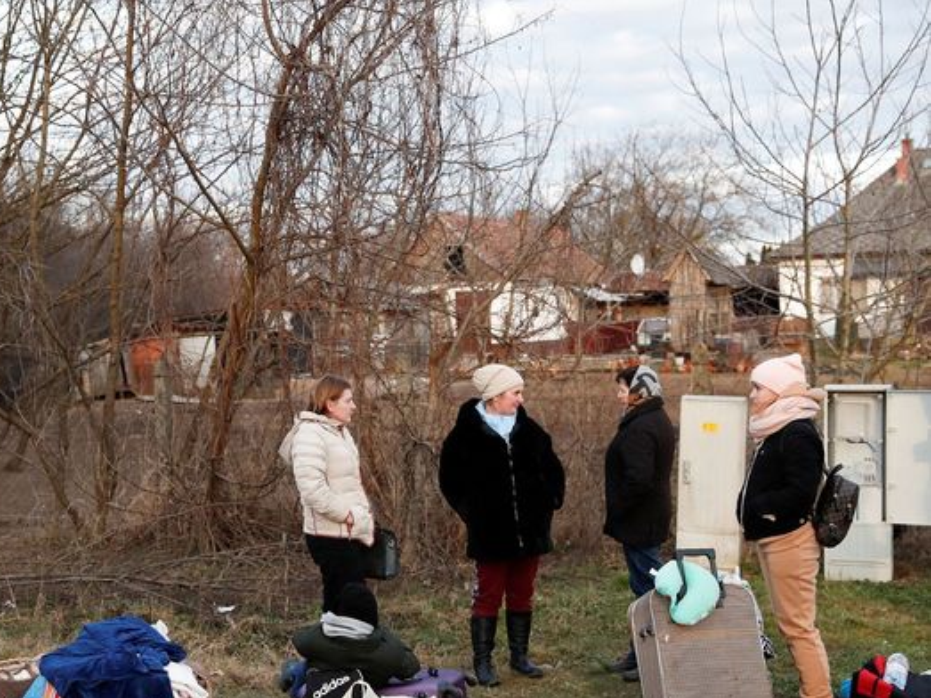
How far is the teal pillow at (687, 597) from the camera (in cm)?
612.5
